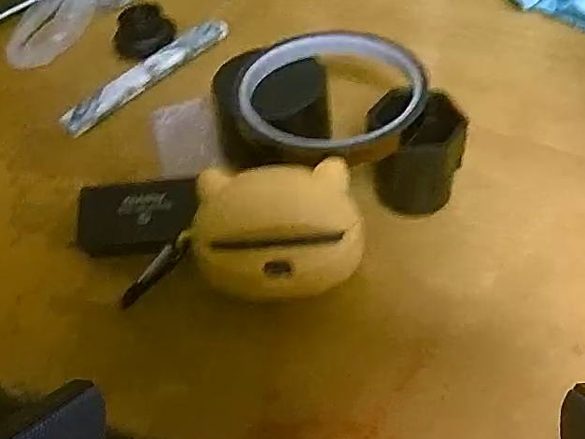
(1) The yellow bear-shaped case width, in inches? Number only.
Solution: 2.7
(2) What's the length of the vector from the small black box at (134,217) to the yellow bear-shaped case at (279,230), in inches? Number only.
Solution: 3.2
